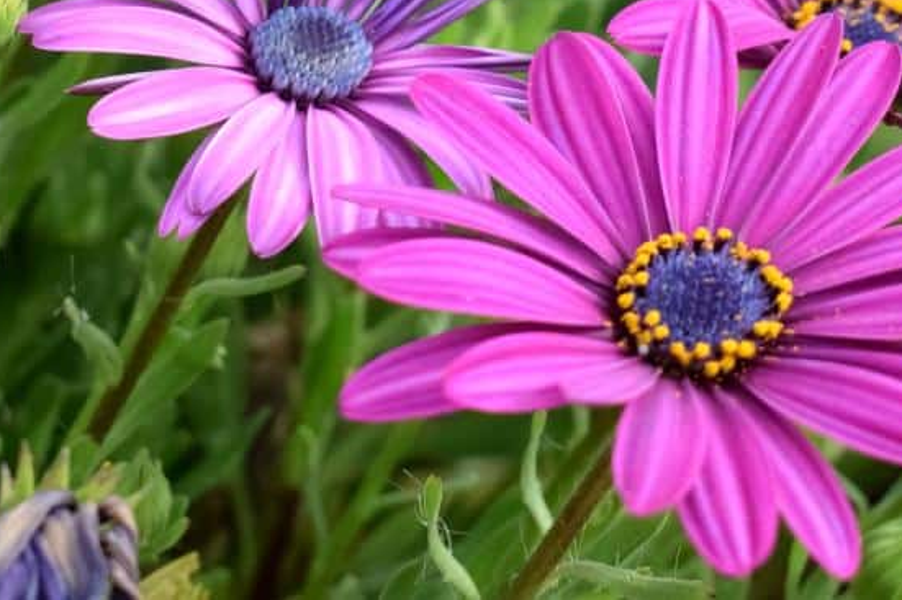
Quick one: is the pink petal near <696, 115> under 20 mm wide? Yep.
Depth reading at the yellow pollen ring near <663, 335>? Maybe 257 mm.
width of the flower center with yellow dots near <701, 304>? Close to 15 mm.
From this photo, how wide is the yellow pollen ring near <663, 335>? I'd say 14 mm.
